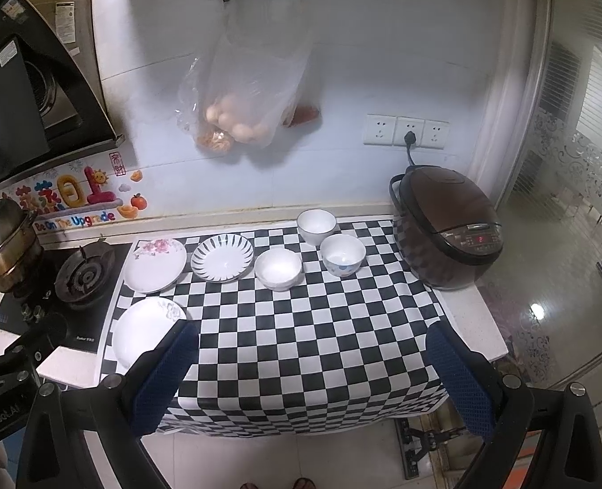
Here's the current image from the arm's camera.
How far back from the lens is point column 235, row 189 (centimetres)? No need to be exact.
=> Point column 235, row 189 has a depth from the camera of 80 centimetres.
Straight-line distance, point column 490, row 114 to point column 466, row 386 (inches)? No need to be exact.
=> The distance from point column 490, row 114 to point column 466, row 386 is 32 inches.
